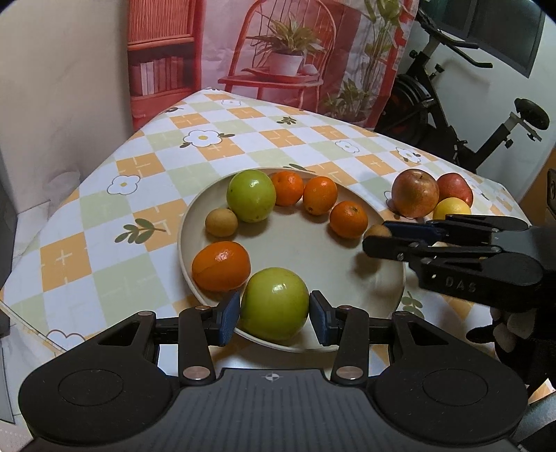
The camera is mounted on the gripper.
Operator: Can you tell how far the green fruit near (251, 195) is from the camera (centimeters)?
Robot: Close to 21.7 cm.
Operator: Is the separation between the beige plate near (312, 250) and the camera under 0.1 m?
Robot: No
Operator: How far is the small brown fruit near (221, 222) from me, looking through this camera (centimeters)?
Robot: Somewhere near 21.4 cm.
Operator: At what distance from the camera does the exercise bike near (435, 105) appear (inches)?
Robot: Estimated at 41.8 in.
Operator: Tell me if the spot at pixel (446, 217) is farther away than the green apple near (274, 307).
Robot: Yes
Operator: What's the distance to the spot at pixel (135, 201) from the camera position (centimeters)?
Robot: It's 24.7 cm away.
